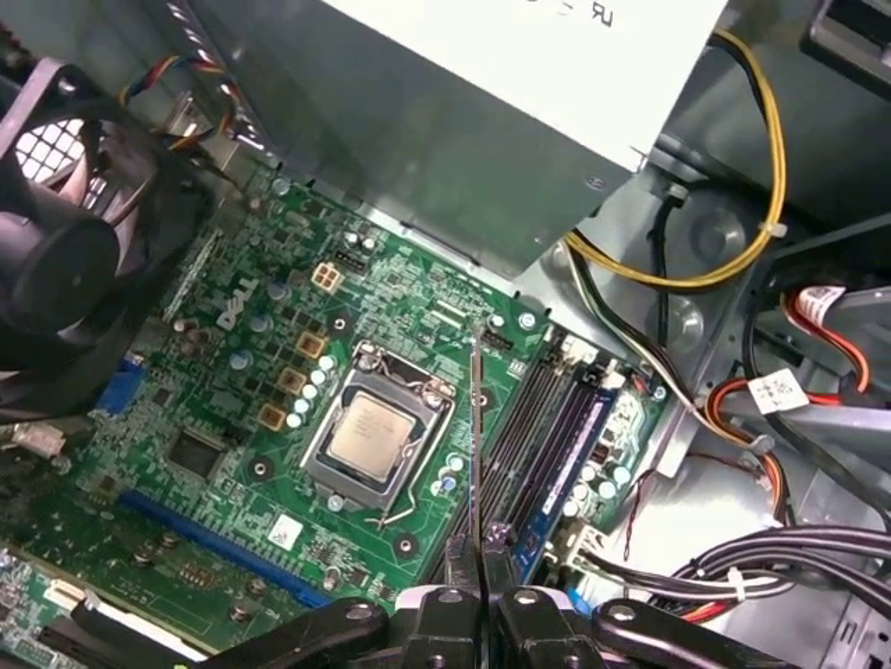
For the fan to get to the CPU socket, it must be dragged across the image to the right.
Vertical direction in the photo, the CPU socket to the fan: up.
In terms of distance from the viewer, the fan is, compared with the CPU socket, closer.
